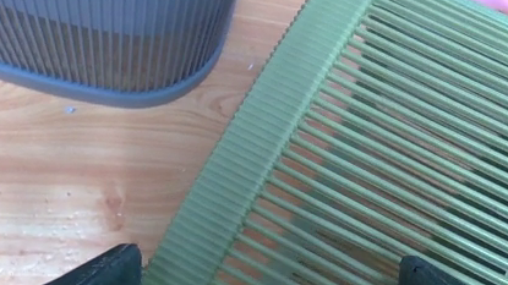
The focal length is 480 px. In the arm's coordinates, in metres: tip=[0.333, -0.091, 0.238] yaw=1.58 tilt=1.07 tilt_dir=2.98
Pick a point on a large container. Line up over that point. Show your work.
Large container: at (98, 3)
Going straight down, the gripper lands at: (181, 273)
Offset right in the image ~ -0.065 m
Offset up in the image ~ 0.132 m
Image right, in the arm's axes = (cos(yaw), sin(yaw)) = (cos(1.58), sin(1.58)) = (-0.009, 1.000)
Image up, in the arm's axes = (-sin(yaw), cos(yaw)) = (-1.000, -0.009)
Move = offset right * image right + offset up * image up = -0.065 * (-0.009, 1.000) + 0.132 * (-1.000, -0.009) = (-0.131, -0.066) m
New position = tip + move = (0.333, -0.091) + (-0.131, -0.066) = (0.202, -0.157) m
Distance to move = sqrt((-0.131)**2 + (-0.066)**2) = 0.147 m
Lined up to begin with (within 0.02 m)? 0.147 >= 0.02, so no
